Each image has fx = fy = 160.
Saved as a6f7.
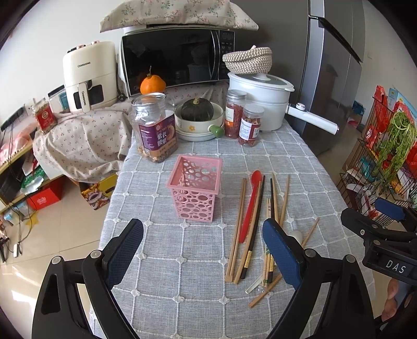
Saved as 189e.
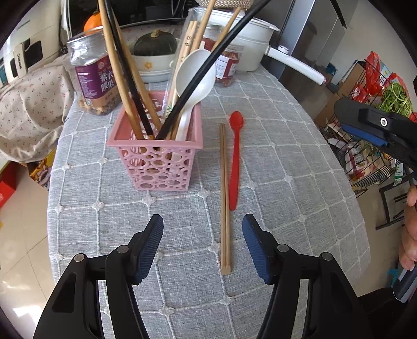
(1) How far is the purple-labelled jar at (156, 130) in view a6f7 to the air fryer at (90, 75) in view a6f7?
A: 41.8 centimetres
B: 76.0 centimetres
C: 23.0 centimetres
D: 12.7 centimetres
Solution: A
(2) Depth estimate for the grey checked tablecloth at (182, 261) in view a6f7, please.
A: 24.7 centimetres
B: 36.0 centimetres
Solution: A
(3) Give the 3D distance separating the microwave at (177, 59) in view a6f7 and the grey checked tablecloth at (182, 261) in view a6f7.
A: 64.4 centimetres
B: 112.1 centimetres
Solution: A
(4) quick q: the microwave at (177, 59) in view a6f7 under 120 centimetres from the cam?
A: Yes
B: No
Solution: A
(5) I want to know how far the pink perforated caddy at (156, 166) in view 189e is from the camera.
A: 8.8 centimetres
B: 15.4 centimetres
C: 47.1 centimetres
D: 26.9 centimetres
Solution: B
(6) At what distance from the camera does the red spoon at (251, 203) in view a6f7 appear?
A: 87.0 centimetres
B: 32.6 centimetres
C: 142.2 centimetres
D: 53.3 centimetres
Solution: B
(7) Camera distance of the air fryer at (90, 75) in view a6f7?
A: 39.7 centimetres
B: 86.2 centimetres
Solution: A
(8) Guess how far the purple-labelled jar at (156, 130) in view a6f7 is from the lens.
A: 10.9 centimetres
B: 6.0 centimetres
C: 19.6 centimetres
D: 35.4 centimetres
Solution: D
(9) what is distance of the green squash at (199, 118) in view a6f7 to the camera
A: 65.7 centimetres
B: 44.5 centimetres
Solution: B
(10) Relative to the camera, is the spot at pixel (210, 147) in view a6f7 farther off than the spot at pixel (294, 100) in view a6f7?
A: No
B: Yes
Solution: A
